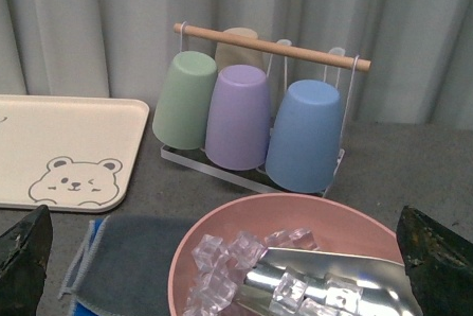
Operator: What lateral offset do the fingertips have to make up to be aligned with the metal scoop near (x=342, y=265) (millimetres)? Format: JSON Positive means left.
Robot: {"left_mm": -114}
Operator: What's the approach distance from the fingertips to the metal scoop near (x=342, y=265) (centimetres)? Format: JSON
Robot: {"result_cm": 14.7}
